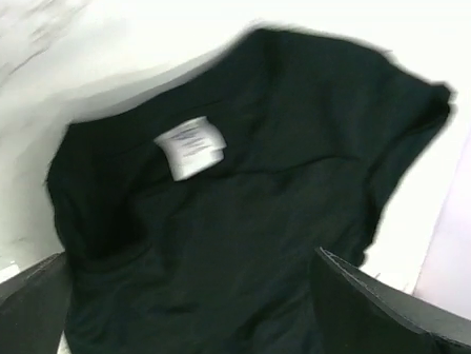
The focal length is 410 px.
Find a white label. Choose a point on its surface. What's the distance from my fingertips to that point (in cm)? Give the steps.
Where the fingertips would meet: at (188, 259), depth ~ 14.9 cm
White label: at (190, 150), depth ~ 25.2 cm
Ahead = object depth - fingertip depth = 25.2 - 14.9 = 10.3 cm
Right of the fingertips ~ 0.0 cm
Down from the fingertips ~ -5.3 cm
Total distance = sqrt(ahead**2 + right**2 + down**2) = sqrt(10.3**2 + 0.0**2 + (-5.3)**2) = 11.6 cm
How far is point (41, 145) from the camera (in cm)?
19.4
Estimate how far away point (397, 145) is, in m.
0.444
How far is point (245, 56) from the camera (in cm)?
25.3
